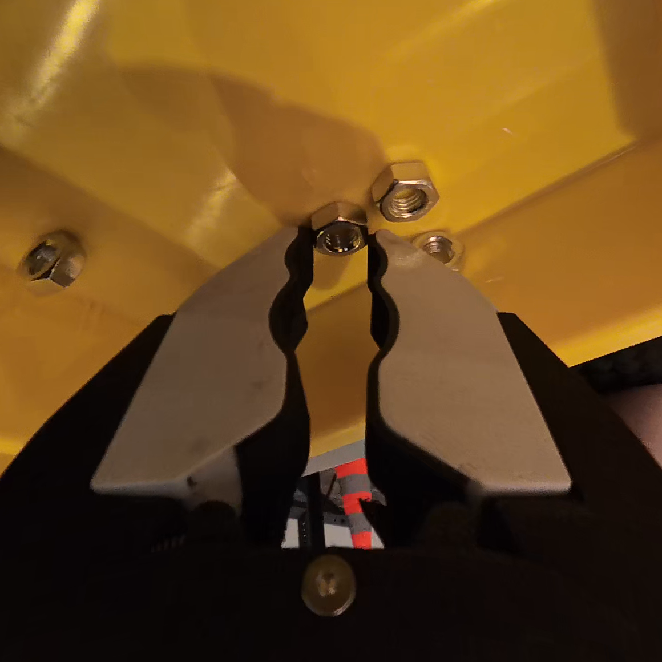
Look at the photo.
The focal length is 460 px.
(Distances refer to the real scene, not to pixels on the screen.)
distance from point <273, 415> to point <198, 148> is roughly 74 millimeters
The camera sees point <273, 415> at a depth of 76 millimeters.
Along the camera's viewing axis, point <198, 148> is 112 millimeters out.
Comparing point <137, 437> and point <346, 92>, the smaller distance from the camera belongs to point <137, 437>.
The 3D distance between point <137, 437> and point <161, 49> comes to 76 millimeters.
